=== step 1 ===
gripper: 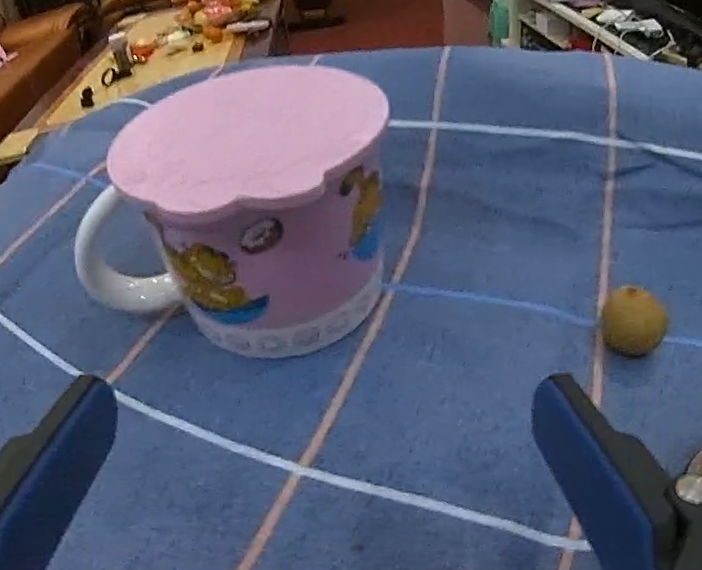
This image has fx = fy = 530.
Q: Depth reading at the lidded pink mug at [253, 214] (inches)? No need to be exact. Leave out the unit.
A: 6
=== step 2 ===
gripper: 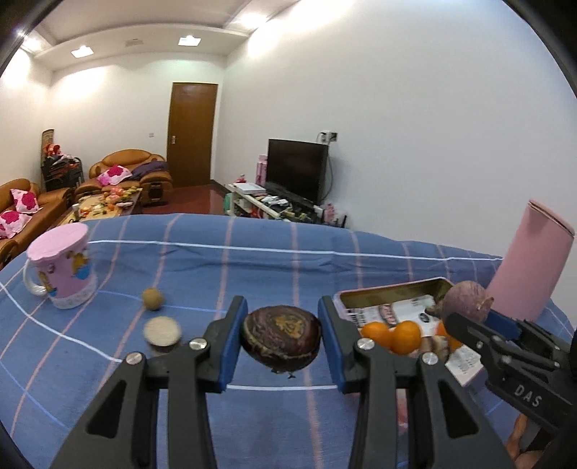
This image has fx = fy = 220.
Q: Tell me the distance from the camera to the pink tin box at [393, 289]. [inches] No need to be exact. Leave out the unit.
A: 9
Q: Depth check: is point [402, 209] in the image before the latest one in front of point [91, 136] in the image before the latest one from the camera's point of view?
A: yes
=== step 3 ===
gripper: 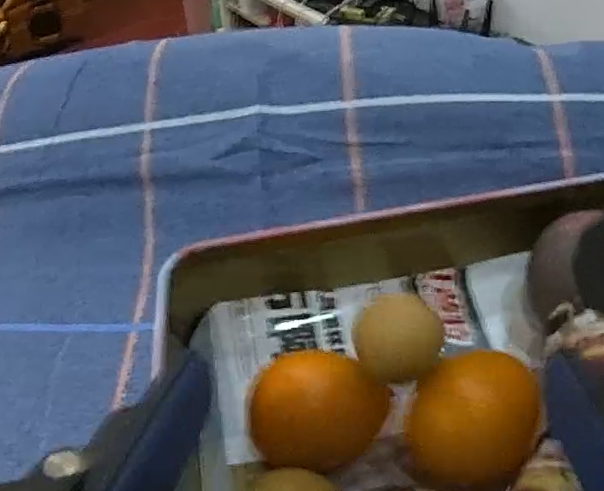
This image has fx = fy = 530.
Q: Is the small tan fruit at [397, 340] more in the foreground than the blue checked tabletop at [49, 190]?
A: yes
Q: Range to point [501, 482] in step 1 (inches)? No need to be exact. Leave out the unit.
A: 6
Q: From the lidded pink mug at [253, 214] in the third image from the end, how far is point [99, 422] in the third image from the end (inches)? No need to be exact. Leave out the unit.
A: 3
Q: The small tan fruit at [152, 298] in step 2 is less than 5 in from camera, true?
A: no
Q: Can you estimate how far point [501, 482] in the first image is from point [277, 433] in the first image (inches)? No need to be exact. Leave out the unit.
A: 3
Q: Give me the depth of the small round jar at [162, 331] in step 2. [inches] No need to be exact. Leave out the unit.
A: 6
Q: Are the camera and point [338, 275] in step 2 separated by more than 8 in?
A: yes
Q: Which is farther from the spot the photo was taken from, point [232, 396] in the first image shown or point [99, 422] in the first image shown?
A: point [232, 396] in the first image shown
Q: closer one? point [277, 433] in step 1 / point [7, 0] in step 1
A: point [277, 433] in step 1
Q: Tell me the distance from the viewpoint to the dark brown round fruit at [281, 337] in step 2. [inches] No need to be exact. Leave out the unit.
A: 4
